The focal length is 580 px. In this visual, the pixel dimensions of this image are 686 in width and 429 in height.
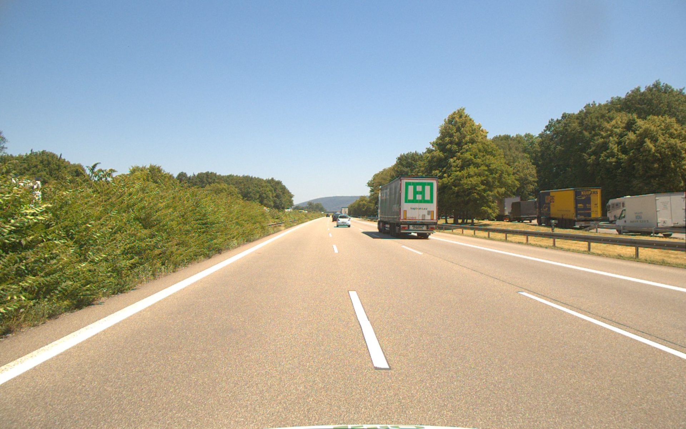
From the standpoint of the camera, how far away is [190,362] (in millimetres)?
5962

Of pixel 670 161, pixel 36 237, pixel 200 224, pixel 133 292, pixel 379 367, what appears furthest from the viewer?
pixel 670 161

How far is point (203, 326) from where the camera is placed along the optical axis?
314 inches

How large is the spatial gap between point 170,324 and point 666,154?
77.3 metres

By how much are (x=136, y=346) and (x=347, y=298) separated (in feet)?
15.1

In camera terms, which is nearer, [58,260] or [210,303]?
[58,260]

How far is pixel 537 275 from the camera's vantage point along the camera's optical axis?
15.2 metres

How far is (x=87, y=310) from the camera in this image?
9151mm

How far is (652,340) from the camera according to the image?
727 cm

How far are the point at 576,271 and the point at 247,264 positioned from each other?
9.67 m

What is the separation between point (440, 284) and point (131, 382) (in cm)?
871

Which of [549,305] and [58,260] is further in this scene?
[549,305]

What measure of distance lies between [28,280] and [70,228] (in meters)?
2.88

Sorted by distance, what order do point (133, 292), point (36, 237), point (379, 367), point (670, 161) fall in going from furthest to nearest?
point (670, 161) → point (133, 292) → point (36, 237) → point (379, 367)

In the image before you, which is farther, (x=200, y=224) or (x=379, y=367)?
(x=200, y=224)

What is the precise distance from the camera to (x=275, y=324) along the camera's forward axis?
8055 mm

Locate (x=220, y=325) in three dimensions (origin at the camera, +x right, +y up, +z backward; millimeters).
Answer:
(-1751, -1498, -7902)

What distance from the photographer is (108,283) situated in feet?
33.1

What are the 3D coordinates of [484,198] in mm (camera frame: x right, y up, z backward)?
(18100, 1536, -76912)

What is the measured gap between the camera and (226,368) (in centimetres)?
577

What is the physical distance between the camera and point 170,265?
15.4 m

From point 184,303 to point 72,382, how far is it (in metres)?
4.55

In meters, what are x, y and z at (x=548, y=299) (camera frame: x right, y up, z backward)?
(3.72, -1.58, -10.77)
